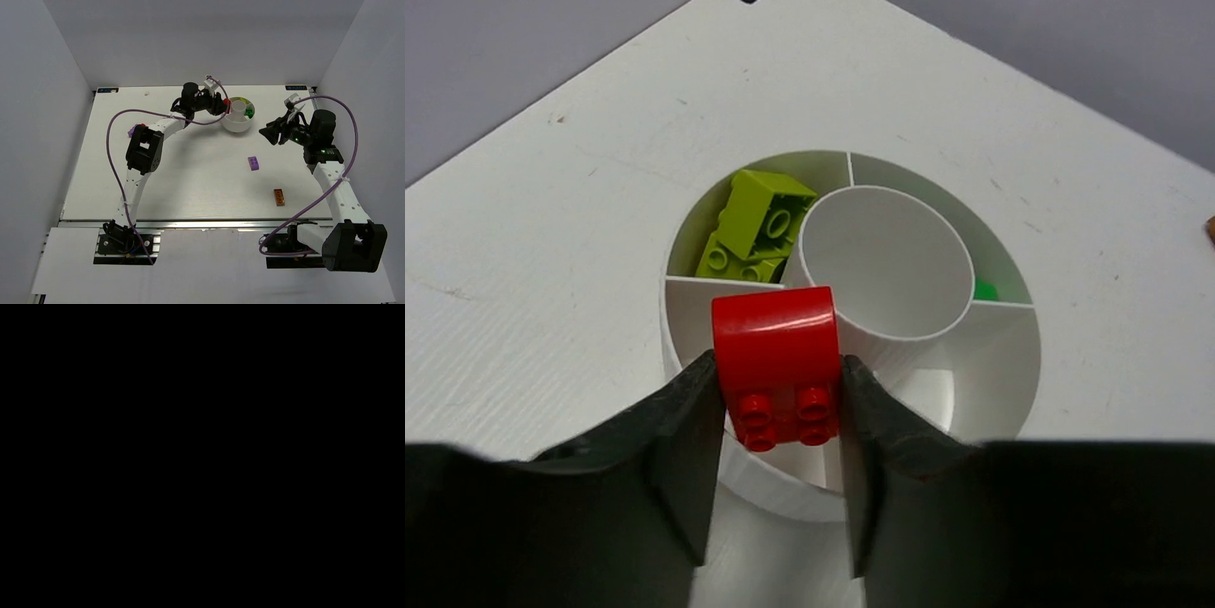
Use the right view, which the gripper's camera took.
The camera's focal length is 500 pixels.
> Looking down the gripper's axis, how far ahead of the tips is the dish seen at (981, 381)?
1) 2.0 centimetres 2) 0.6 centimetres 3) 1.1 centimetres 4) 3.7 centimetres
4
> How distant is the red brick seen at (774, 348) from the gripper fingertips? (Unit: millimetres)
23 millimetres
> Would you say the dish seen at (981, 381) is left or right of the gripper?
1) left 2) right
2
